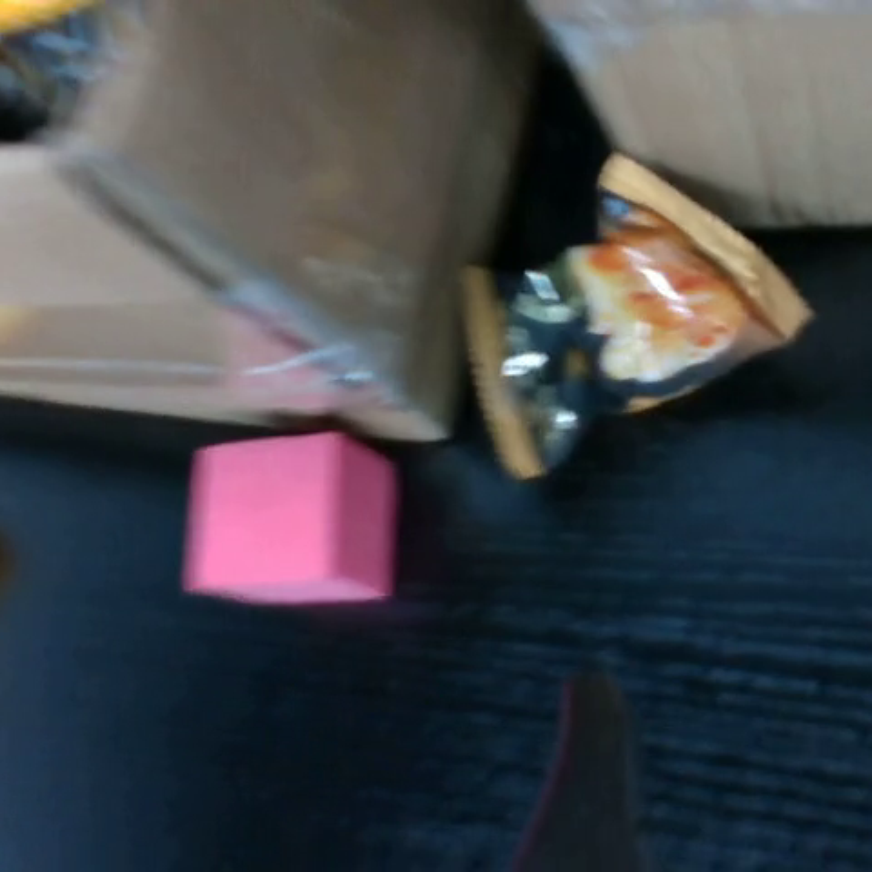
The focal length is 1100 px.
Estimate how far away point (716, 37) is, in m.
0.197
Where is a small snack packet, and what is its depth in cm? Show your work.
Location: (645, 313)
Edge pixels: (474, 370), (735, 230)
Size in pixels = √((735 − 474)² + (370 − 230)²) = 296 px
Physical size ≈ 7.2 cm
Distance from the camera = focal length × physical size / size in pixels = 1100 × 7.2 / 296 = 26.8 cm
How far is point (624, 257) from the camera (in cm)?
26.4
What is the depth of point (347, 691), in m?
0.291
